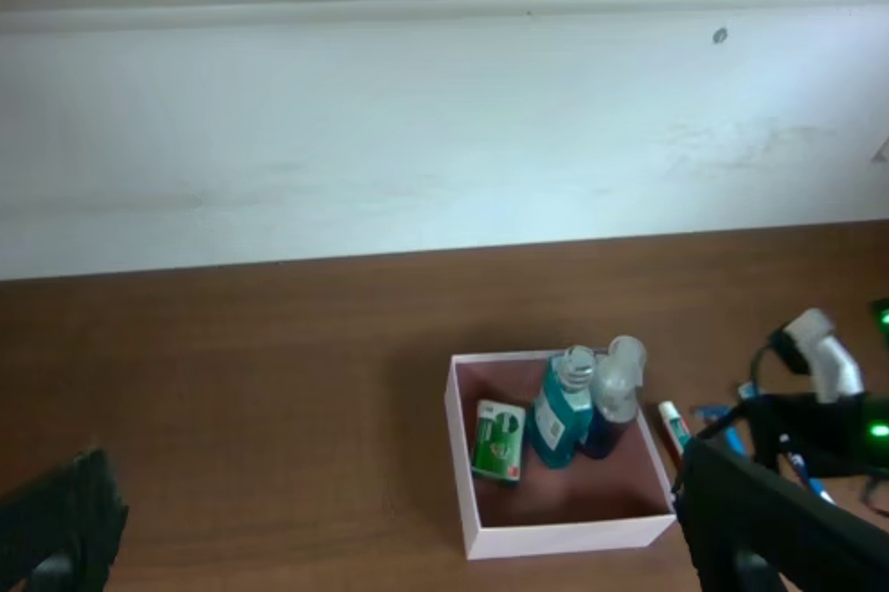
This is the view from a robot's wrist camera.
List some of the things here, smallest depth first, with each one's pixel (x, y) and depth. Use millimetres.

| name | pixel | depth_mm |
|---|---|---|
| clear plastic bottle | [616, 382] | 583 |
| blue mouthwash bottle | [564, 409] | 585 |
| white box | [621, 501] | 638 |
| green and white box | [497, 450] | 646 |

